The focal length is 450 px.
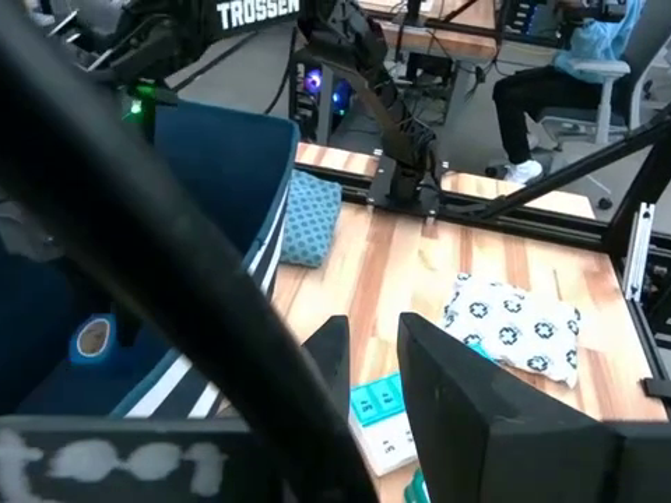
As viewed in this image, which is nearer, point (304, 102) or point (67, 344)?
point (67, 344)

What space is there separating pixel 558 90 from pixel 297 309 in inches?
78.13

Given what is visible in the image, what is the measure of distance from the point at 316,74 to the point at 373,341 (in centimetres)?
250.0

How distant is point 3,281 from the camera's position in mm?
436

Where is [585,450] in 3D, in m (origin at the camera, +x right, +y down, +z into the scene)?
(0.022, 0.018, 0.039)

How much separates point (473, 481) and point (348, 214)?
75.0 cm

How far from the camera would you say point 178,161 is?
52.4 centimetres

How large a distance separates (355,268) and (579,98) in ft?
6.16

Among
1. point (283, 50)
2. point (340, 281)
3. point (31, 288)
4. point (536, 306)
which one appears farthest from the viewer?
point (283, 50)

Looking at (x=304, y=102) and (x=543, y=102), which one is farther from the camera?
(x=304, y=102)

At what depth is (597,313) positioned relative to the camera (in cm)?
66.2

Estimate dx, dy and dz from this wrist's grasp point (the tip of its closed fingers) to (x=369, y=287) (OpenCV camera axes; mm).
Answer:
(40, 32, 556)

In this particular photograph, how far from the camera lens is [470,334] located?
1.863ft

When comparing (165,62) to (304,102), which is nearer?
(165,62)

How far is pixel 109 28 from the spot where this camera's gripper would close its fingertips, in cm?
31.6

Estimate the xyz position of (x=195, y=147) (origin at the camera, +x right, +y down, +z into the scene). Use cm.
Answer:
(-15.7, -11.6, 50.8)

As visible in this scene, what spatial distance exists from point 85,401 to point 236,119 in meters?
0.34

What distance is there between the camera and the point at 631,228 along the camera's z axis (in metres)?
0.73

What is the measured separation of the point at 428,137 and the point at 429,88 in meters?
2.33

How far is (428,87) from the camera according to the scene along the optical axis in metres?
2.83

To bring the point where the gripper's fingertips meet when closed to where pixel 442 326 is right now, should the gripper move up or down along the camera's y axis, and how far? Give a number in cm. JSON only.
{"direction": "down", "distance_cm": 8.2}

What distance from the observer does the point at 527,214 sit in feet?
2.70

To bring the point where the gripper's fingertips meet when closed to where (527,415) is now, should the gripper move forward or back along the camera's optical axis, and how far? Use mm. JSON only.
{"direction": "back", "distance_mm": 49}

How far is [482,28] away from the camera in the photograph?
1982 mm

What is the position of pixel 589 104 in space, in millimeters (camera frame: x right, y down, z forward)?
(1152, -670, 2043)

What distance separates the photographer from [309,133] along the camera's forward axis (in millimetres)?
2998

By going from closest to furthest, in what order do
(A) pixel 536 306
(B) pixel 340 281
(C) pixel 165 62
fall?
(C) pixel 165 62
(A) pixel 536 306
(B) pixel 340 281
